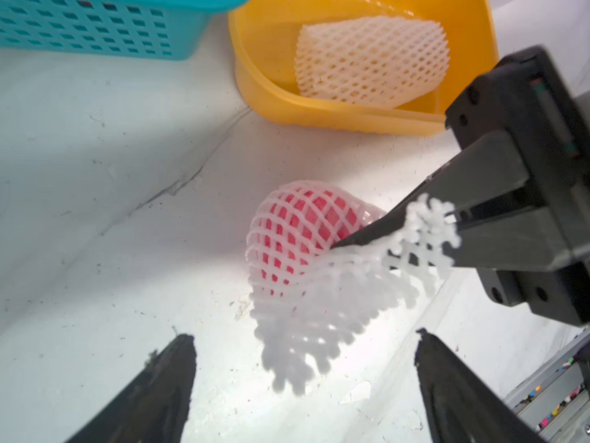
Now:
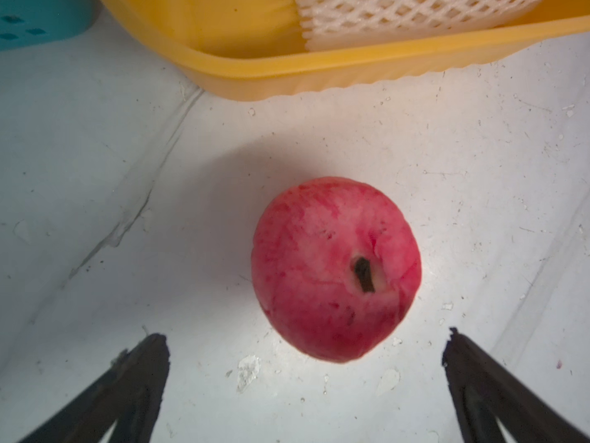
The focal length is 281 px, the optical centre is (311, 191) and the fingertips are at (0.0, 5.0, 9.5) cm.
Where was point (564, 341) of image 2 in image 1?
[461, 331]
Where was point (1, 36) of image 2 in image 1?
[147, 51]
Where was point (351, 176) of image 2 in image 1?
[334, 184]
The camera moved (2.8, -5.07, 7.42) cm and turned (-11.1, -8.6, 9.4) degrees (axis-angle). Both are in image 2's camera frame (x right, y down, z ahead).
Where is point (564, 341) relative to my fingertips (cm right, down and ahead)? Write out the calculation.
In image 1: (461, 331)
Lens distortion: small
Corrected for the turn = (461, 331) rotated by (11.1, 8.6, -9.4) degrees = (525, 249)
Parallax in y = 249 - 341 = -92 px
Pixels from centre = 249 - 191 = 58 px
Depth = (focal length × move down - pixels from centre × move ahead) / parallax = (281 × (-5.07) - 58 × 7.42) / (-92) = (-1424.67 - 430.36) / (-92) = -1855.03 / (-92) = 20.2 cm
Right of the camera ≈ 18.3 cm
Down from the camera ≈ 10.0 cm
From the fingertips = (right, down, depth) - fingertips = (18.3, 10.0, 20.2) - (0.0, 5.0, 9.5) = (18.3, 5.0, 10.7) cm
Between the fingers? no
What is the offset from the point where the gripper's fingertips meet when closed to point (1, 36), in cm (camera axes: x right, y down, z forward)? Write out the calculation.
In image 1: (147, 51)
Lens distortion: small
Corrected for the turn = (147, 51) rotated by (11.1, 8.6, -9.4) degrees = (160, 19)
Parallax in x = 160 - 1 = 159 px
Pixels from centre = 160 - 311 = -151 px
Depth = (focal length × move right - pixels from centre × move ahead) / parallax = (281 × 2.8 - (-151) × 7.42) / 159 = (786.8 - (-1120.42)) / 159 = 1907.22 / 159 = 12.0 cm
Right of the camera ≈ -13.3 cm
Down from the camera ≈ -6.2 cm
From the fingertips = (right, down, depth) - fingertips = (-13.3, -6.2, 12.0) - (0.0, 5.0, 9.5) = (-13.3, -11.2, 2.5) cm
Between the fingers? no
